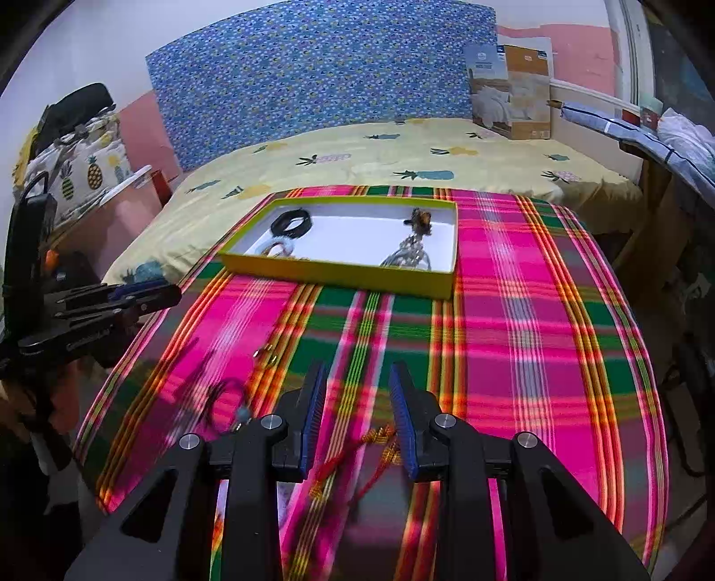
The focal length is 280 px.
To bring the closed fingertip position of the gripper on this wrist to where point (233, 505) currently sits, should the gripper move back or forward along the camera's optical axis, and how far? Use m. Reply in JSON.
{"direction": "back", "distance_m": 0.084}

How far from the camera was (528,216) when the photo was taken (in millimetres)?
343

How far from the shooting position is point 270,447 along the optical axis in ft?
0.226

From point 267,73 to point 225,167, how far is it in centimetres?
55.9

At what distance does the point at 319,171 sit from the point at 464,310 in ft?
2.426

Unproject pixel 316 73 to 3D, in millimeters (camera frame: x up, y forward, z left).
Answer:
(1154, 1043, 202)

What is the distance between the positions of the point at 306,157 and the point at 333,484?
42.23 inches

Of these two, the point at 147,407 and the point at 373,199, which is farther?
the point at 373,199

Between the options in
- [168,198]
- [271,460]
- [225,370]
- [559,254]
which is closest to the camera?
[271,460]

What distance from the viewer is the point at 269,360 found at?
0.752ft

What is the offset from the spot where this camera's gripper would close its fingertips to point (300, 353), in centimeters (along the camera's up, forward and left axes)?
(-1.0, 10.3, 4.9)

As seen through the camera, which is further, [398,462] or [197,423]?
[197,423]

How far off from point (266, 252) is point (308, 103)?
1.256 m

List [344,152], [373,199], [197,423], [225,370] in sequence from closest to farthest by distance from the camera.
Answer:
[197,423]
[225,370]
[373,199]
[344,152]

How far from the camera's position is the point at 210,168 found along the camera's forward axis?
3.706 ft

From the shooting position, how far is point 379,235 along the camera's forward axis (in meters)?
0.346

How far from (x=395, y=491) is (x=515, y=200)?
443 millimetres

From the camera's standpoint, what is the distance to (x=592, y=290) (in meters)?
0.228

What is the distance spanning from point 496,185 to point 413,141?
544 mm

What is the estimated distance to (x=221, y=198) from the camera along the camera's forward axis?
77.4 centimetres

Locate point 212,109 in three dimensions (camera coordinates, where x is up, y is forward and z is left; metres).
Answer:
(1.014, 1.053, 0.762)

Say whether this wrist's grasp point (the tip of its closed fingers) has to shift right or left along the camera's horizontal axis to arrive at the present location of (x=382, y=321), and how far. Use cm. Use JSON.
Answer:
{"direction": "right", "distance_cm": 2.3}

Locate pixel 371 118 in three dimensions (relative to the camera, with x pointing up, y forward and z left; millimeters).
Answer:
(987, 1263, -84)

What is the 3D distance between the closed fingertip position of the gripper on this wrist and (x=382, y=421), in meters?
0.074

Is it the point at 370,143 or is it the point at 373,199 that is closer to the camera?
the point at 373,199

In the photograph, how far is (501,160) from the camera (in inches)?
30.11

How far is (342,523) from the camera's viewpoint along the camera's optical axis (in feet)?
0.426
